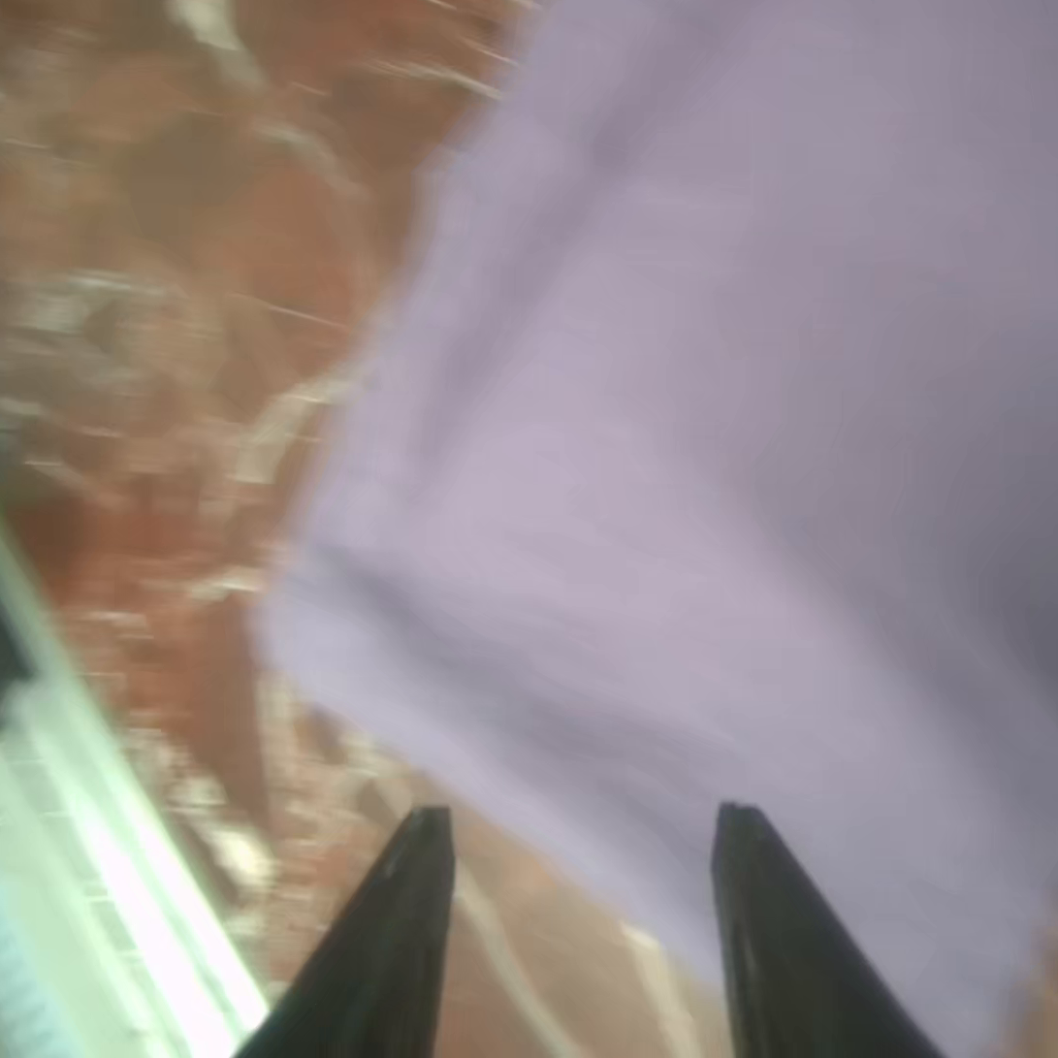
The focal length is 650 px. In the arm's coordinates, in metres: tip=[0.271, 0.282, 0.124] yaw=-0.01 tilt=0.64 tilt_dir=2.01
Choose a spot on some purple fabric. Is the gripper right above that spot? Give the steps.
Purple fabric: at (947, 231)
Going straight down, the gripper lands at: (698, 688)
Error right in the picture ≈ 0.073 m
Error up in the picture ≈ 0.125 m
Picture right, in the arm's axes = (cos(yaw), sin(yaw)) = (cos(-0.01), sin(-0.01)) = (1.000, -0.010)
Picture up, in the arm's axes = (-sin(yaw), cos(yaw)) = (0.010, 1.000)
Move = error right * picture right + error up * picture up = 0.073 * (1.000, -0.010) + 0.125 * (0.010, 1.000) = (0.074, 0.124) m
Target = tip + move = (0.271, 0.282) + (0.074, 0.124) = (0.345, 0.406) m
Length of the move = sqrt(0.074^2 + 0.124^2) = 0.144 m
Lined up (within 0.02 m)? 0.144 >= 0.02, so no
